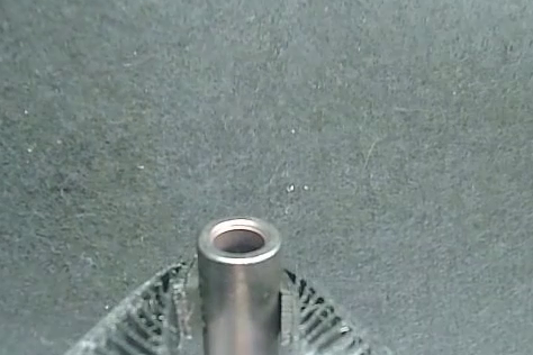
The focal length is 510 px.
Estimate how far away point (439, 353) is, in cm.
19.4
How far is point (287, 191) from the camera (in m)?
0.179
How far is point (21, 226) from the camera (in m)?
0.159
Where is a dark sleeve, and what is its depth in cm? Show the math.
Pixel: (240, 306)
Edges: (200, 301), (280, 301)
Span in pixels = 280 - 200 = 80 px
Physical span: about 1.8 cm
Distance from the camera = focal length * physical span / span in pixels = 510 * 1.8 / 80 = 11.5 cm
